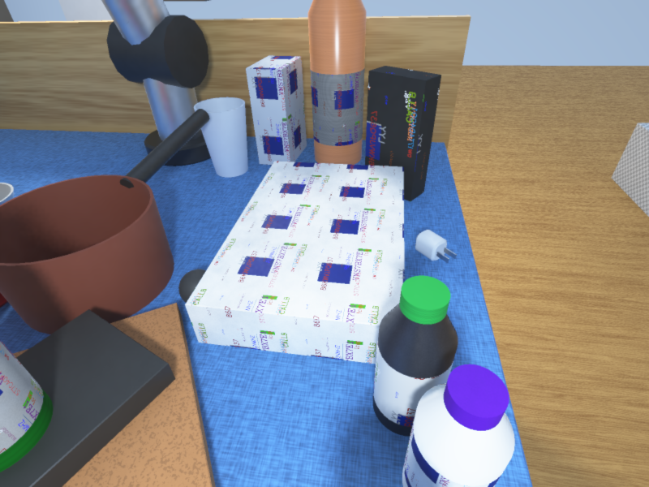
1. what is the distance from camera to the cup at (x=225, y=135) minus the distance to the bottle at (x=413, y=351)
approx. 36.2 cm
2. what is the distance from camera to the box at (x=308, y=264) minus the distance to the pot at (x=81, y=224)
approx. -10.4 cm
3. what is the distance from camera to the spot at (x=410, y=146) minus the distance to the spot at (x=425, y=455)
approx. 31.3 cm
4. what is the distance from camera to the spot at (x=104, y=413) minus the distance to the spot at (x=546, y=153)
approx. -204.6 cm
